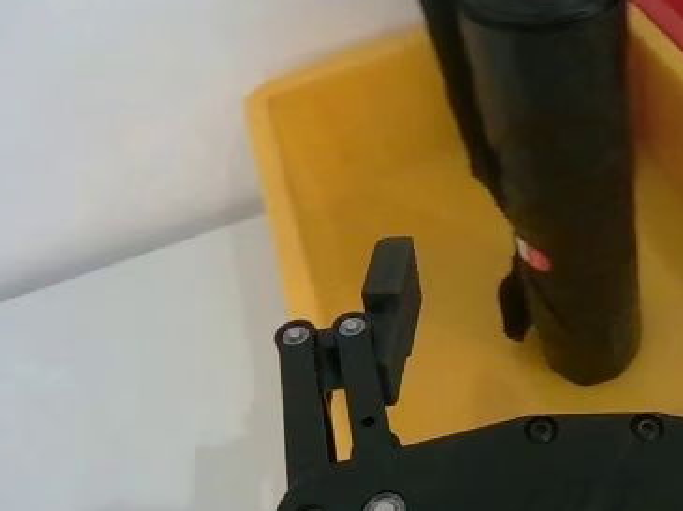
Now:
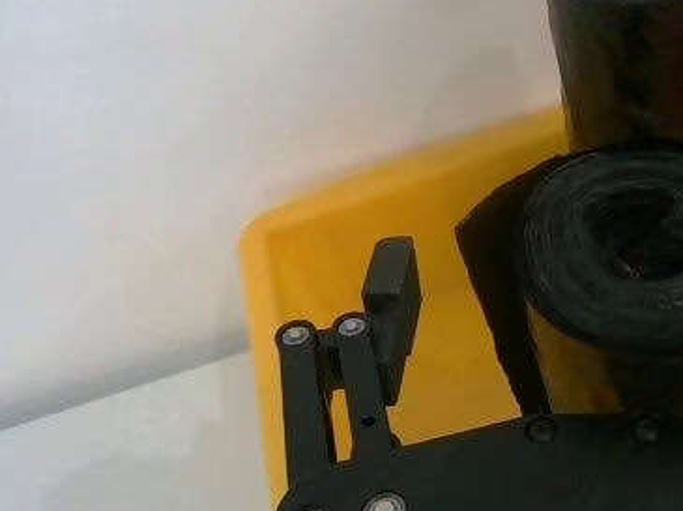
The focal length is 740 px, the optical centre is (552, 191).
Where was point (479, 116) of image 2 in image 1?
hidden
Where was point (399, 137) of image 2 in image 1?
[374, 22]
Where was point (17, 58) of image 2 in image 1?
out of view
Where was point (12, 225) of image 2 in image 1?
[59, 94]
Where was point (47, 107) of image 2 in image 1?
out of view
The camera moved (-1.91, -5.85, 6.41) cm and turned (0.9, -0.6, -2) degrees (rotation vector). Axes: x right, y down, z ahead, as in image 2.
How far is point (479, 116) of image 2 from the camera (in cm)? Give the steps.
Same point in image 1: hidden, so can't triangulate
Estimated depth ≈ 30.8 cm
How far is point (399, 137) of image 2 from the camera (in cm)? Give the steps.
Same point in image 1: (374, 22)
Lens distortion: small
Without the rotation = (374, 22) rotated by (-0.9, 0.6, 2) degrees = (389, 29)
Parallax in y = 29 - 137 = -108 px
Pixels from centre = 29 - 191 = -162 px
Depth = (focal length · move down - pixels from centre · move ahead) / parallax = (740 · (-5.85) - (-162) · 6.41) / (-108) = (-4329 - (-1038.42)) / (-108) = -3290.58 / (-108) = 30.5 cm
